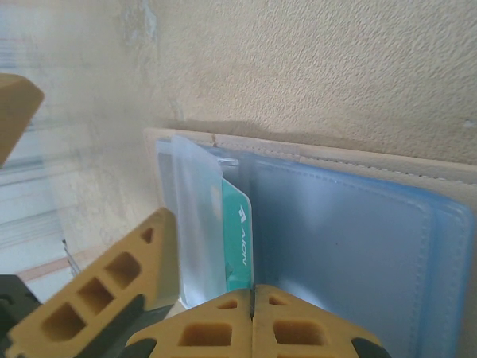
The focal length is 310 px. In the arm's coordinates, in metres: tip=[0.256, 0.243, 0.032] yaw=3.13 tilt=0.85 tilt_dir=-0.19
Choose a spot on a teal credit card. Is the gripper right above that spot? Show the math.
Teal credit card: at (237, 231)
Going straight down, the gripper lands at: (300, 275)
Error right in the image ≈ -0.014 m
Error up in the image ≈ 0.017 m
Image right, in the arm's axes = (cos(yaw), sin(yaw)) = (cos(3.13), sin(3.13)) = (-1.000, 0.012)
Image up, in the arm's axes = (-sin(yaw), cos(yaw)) = (-0.012, -1.000)
Move = error right · image right + error up · image up = -0.014 · (-1.000, 0.012) + 0.017 · (-0.012, -1.000) = (0.014, -0.017) m
New position = tip + move = (0.256, 0.243) + (0.014, -0.017) = (0.270, 0.226) m
Distance to move = √(0.014² + (-0.017)²) = 0.022 m
Lined up (within 0.02 m)? 0.022 ≥ 0.02, so no
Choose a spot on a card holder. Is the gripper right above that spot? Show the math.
Card holder: at (375, 250)
Going straight down, the gripper lands at: (300, 275)
Error right in the image ≈ 0.025 m
Error up in the image ≈ 0.020 m
Image right, in the arm's axes = (cos(yaw), sin(yaw)) = (cos(3.13), sin(3.13)) = (-1.000, 0.012)
Image up, in the arm's axes = (-sin(yaw), cos(yaw)) = (-0.012, -1.000)
Move = error right · image right + error up · image up = 0.025 · (-1.000, 0.012) + 0.020 · (-0.012, -1.000) = (-0.025, -0.020) m
New position = tip + move = (0.256, 0.243) + (-0.025, -0.020) = (0.231, 0.223) m
Distance to move = √((-0.025)² + (-0.020)²) = 0.032 m
Lined up (within 0.02 m)? 0.032 ≥ 0.02, so no
